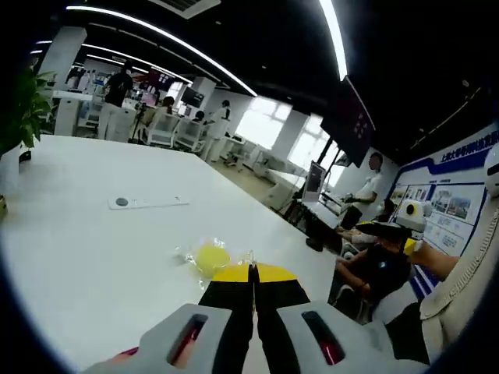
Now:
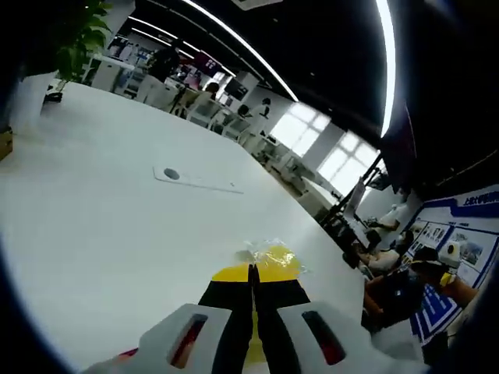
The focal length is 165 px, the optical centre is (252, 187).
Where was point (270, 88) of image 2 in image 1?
[228, 88]
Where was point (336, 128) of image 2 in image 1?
[299, 114]
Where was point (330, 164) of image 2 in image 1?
[299, 150]
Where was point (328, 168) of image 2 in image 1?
[298, 155]
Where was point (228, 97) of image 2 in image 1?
[187, 107]
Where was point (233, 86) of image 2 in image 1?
[189, 95]
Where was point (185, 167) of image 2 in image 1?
[135, 193]
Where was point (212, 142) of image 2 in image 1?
[164, 160]
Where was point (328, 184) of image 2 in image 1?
[301, 170]
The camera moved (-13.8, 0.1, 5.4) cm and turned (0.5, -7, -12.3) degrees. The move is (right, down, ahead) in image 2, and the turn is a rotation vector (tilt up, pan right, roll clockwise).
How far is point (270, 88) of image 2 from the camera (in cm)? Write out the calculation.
Match in image 1: (228, 88)
Lens distortion: too large to triangulate
Estimated depth ~ 604.9 cm
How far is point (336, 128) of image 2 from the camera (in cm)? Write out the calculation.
Match in image 1: (299, 114)
Lens distortion: too large to triangulate
Estimated depth ~ 462.8 cm
